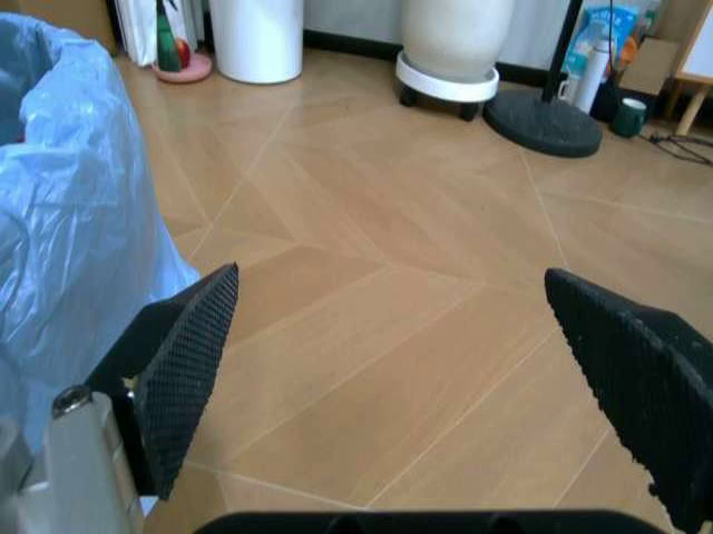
Query: More than 100 in between the camera and the point at x=248, y=116?
Result: no
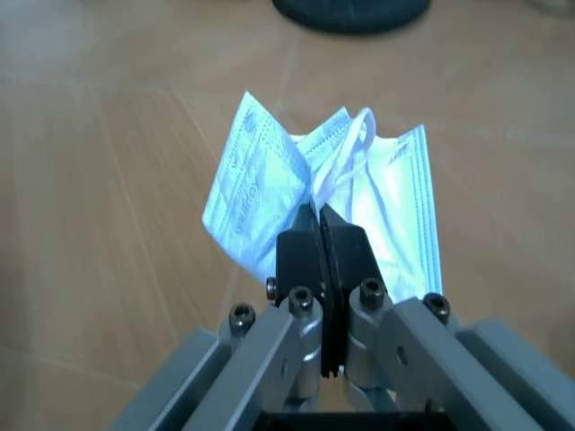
Query: More than 15 in between the camera and the point at x=478, y=146?
Result: yes
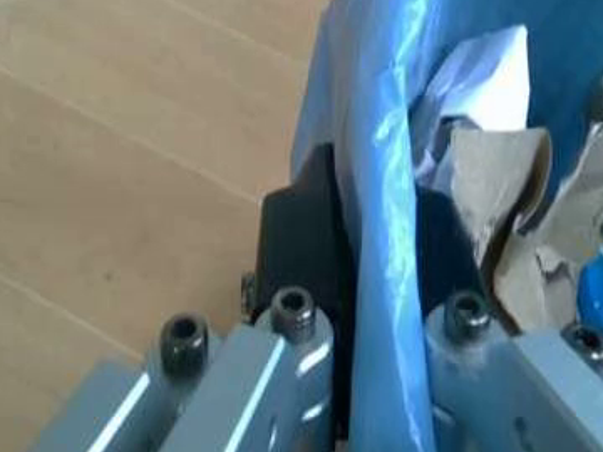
Query: More than 50 in between the camera and the point at x=305, y=20?
Result: no
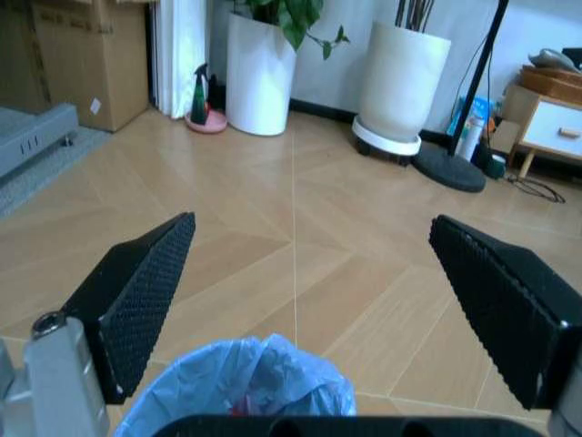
Query: More than 23 in between the camera and the point at x=133, y=194?
Result: yes
